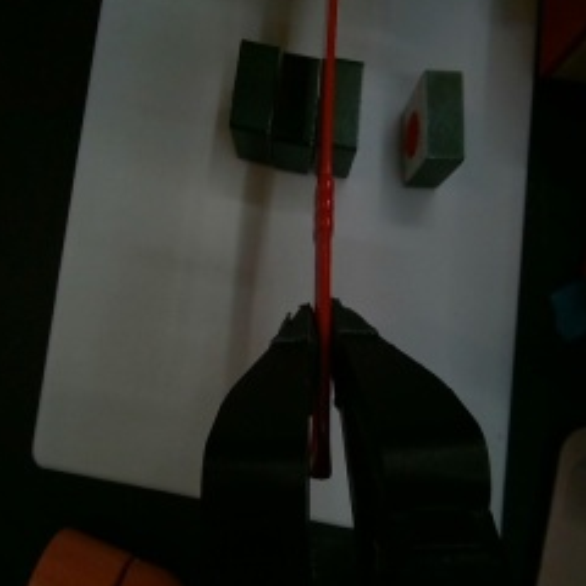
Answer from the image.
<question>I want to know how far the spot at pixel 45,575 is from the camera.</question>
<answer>The camera is separated from the spot at pixel 45,575 by 18.4cm.</answer>
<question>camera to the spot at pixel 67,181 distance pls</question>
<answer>Seen from the camera, the spot at pixel 67,181 lies at a depth of 21.8cm.</answer>
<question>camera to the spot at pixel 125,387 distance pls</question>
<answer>In camera coordinates, the spot at pixel 125,387 has a depth of 21.5cm.</answer>
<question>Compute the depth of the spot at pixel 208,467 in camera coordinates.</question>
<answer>The spot at pixel 208,467 has a depth from the camera of 7.1cm.</answer>
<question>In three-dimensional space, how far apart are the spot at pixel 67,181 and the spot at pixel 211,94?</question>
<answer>A straight line from the spot at pixel 67,181 to the spot at pixel 211,94 would be 9.0cm long.</answer>
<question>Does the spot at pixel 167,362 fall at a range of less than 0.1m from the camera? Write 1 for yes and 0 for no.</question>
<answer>0</answer>
